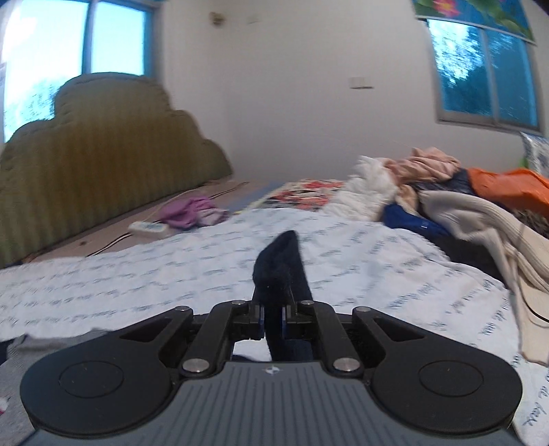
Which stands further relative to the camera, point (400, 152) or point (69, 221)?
point (400, 152)

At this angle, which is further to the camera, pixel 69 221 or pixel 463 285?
pixel 69 221

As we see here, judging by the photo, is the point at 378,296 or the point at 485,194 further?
the point at 485,194

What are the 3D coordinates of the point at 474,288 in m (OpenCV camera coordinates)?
(0.328, 0.094, 0.312)

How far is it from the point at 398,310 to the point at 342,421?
317 millimetres

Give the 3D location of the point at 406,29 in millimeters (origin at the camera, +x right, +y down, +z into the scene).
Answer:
(1014, -1505, 1288)

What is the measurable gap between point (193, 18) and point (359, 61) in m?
1.355

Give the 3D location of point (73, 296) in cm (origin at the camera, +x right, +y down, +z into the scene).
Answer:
(-39.9, 13.5, 39.1)

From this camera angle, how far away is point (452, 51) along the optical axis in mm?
1211

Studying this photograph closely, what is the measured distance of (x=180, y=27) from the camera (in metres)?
1.378

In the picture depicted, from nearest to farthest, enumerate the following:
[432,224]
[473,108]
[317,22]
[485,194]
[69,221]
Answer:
1. [432,224]
2. [485,194]
3. [69,221]
4. [473,108]
5. [317,22]

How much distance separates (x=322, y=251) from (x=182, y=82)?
1652 millimetres

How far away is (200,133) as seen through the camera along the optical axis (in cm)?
172.9

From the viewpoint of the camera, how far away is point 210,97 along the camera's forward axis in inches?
71.97

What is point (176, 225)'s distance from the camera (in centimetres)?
88.7

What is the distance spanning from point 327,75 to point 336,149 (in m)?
0.587

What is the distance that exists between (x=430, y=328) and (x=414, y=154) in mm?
786

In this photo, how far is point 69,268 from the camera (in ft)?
1.664

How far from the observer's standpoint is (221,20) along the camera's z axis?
5.705 ft

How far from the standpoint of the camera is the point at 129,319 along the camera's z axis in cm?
34.6

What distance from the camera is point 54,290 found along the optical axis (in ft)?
1.341

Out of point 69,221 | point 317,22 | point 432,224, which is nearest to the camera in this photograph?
point 432,224

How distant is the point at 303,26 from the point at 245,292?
2.095 metres
